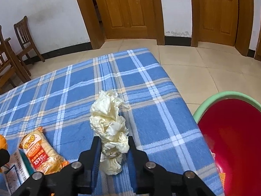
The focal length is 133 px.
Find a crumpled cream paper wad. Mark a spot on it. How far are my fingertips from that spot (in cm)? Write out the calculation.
Where the fingertips would meet: at (113, 143), depth ≈ 12.9 cm
Crumpled cream paper wad: at (110, 121), depth ≈ 11.6 cm
Forward = object depth − fingertip depth = 11.6 − 12.9 = -1.3 cm
Right of the fingertips ≈ -0.3 cm
Down from the fingertips ≈ -2.4 cm
Straight-line distance = √(forward² + right² + down²) = √((-1.3)² + (-0.3)² + (-2.4)²) = 2.7 cm
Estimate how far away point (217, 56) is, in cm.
110.7
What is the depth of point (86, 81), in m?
0.251
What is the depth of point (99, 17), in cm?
167.1
